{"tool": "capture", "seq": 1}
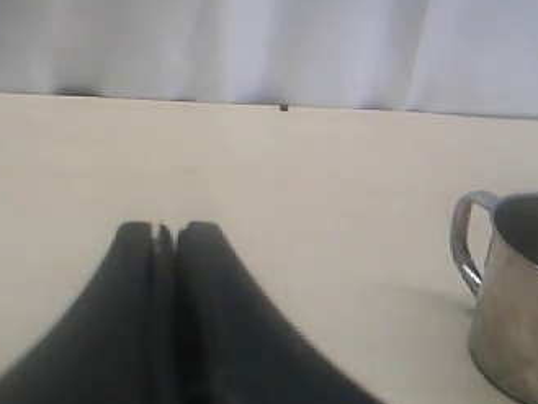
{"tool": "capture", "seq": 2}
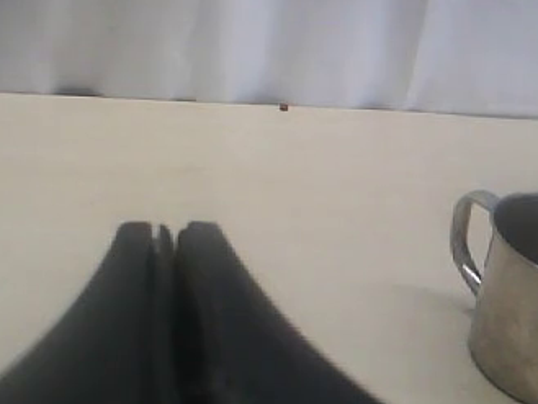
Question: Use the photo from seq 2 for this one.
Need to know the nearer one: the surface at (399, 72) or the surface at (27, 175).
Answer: the surface at (27, 175)

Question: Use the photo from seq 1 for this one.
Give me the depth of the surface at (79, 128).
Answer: 64.0 cm

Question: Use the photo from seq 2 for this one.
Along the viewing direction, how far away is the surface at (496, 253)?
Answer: 41.7 cm

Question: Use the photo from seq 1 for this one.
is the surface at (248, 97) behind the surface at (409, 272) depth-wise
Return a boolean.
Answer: true

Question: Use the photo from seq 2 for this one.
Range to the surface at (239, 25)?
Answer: 66.3 cm

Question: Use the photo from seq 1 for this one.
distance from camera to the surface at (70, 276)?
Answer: 47.6 cm

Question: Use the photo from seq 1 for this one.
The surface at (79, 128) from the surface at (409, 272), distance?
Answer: 28.7 cm

